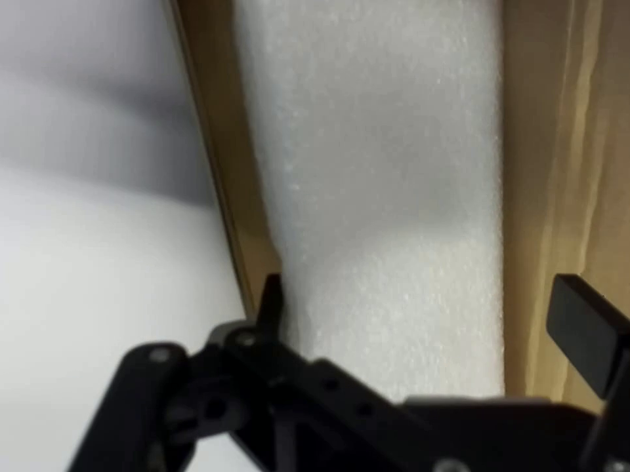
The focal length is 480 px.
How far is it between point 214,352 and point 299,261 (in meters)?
0.04

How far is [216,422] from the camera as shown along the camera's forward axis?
116mm

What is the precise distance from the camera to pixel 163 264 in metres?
0.20

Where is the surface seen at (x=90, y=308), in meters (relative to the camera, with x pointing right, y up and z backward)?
(-0.091, -0.029, -0.198)

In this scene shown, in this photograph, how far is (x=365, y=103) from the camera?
0.14 meters

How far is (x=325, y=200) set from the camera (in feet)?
0.48

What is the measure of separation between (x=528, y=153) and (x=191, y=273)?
0.14 m

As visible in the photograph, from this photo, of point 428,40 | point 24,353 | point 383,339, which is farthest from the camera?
point 24,353

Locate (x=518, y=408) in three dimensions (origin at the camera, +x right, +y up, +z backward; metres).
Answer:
(0.040, -0.034, -0.093)

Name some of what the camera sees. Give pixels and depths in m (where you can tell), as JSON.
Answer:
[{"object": "white foam", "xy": [389, 164], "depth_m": 0.154}, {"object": "brown box", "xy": [238, 164]}]

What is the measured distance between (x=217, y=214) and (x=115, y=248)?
41mm

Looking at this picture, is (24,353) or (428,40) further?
(24,353)

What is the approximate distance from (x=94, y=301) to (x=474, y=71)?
0.551 feet

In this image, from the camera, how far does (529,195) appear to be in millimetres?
185

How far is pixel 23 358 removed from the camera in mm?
200

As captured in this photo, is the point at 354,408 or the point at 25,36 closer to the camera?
the point at 354,408

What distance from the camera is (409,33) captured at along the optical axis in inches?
5.73

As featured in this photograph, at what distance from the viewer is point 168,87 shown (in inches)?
6.86
